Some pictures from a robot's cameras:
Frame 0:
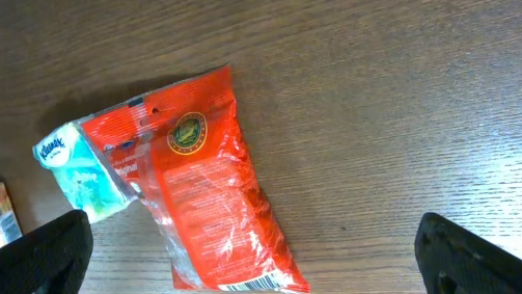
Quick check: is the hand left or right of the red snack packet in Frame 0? right
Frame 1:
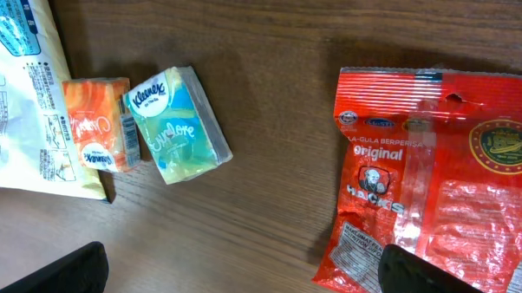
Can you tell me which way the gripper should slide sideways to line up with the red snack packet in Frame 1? right
